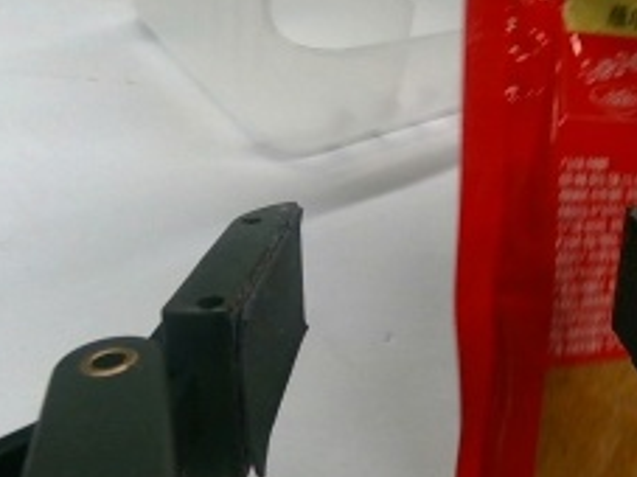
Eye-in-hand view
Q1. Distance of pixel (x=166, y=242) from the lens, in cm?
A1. 20.3 cm

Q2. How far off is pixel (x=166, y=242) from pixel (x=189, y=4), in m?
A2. 0.101 m

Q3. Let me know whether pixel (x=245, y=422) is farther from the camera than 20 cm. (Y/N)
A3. N

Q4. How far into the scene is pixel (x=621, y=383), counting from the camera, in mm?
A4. 110 mm

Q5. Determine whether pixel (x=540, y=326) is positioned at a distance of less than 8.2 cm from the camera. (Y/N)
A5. N

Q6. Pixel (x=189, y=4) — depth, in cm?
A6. 24.3 cm

